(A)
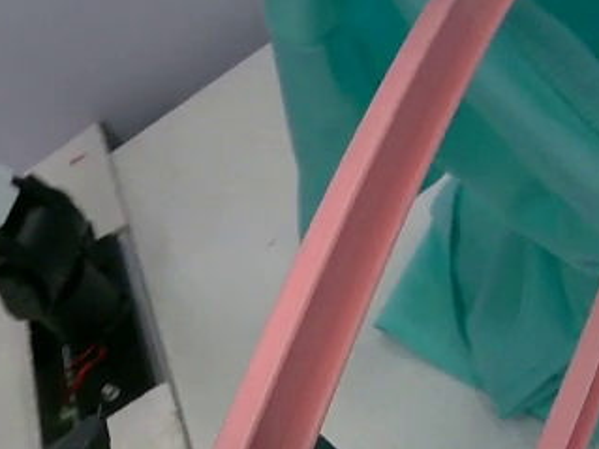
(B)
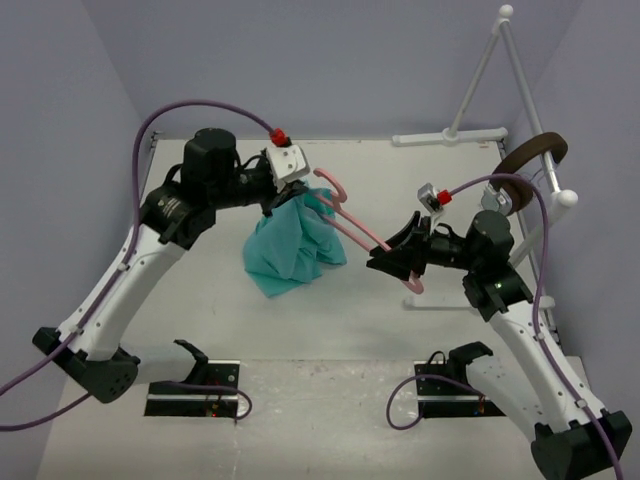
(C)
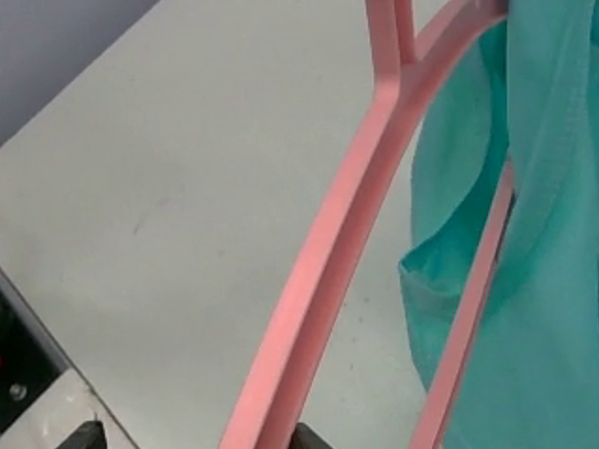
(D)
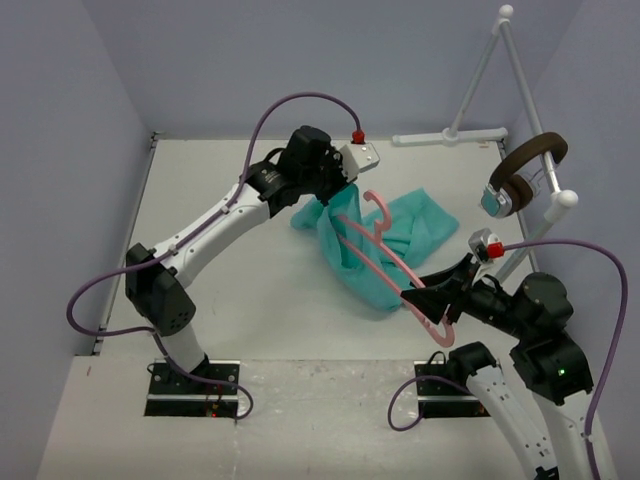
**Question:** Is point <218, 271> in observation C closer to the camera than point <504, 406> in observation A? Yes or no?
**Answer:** no

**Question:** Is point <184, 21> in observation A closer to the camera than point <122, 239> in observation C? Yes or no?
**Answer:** no

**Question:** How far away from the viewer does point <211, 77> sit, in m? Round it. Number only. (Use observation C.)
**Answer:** 0.74

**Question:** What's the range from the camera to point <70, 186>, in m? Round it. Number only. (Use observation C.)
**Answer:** 0.72

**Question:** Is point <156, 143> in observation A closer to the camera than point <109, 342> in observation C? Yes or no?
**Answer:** no

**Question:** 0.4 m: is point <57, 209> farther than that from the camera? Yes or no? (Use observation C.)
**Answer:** yes

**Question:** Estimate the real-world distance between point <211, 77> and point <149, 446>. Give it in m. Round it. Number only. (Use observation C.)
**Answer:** 0.38

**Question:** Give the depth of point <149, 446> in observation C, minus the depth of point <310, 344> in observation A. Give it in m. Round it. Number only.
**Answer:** 0.39

